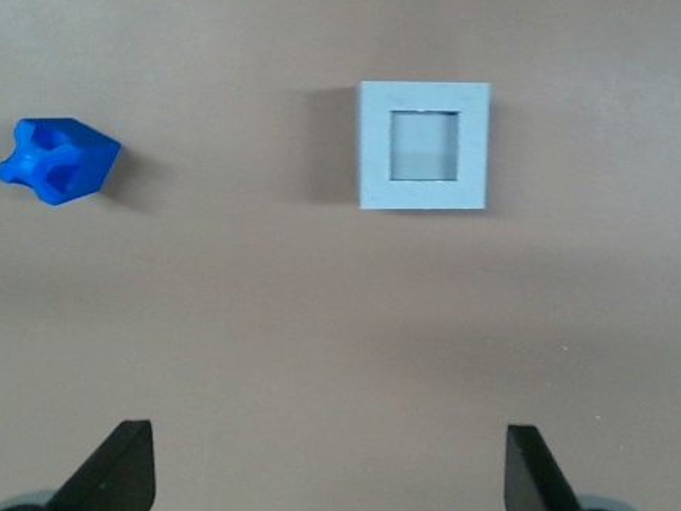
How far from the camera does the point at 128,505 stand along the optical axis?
0.438ft

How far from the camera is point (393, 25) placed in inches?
18.73

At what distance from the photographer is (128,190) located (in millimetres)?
500

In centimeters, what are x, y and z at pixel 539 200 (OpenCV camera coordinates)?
(17.4, -4.8, 51.3)

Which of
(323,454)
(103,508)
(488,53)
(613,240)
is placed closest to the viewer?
(103,508)

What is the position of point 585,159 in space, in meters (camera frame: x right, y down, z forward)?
(0.213, -0.083, 0.506)

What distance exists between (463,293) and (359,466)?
0.188 meters

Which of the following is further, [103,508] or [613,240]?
[613,240]

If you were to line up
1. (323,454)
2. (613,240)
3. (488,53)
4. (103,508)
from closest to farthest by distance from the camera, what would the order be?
1. (103,508)
2. (488,53)
3. (613,240)
4. (323,454)

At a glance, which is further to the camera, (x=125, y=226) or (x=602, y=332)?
(x=602, y=332)

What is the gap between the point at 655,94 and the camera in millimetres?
495

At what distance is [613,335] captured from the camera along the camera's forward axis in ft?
1.788

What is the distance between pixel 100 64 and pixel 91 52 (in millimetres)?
12

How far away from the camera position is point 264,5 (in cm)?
46.9

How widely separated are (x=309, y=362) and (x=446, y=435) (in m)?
0.147

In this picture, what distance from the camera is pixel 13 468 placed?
55.2cm

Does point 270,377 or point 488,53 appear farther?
point 270,377

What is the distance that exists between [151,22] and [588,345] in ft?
1.535

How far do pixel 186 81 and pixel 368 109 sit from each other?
6.39 inches

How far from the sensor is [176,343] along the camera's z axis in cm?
53.2

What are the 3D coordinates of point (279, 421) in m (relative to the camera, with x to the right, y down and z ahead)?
(-0.054, 0.148, 0.552)

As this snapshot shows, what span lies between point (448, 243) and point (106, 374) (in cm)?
31.5

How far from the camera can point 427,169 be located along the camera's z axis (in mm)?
435
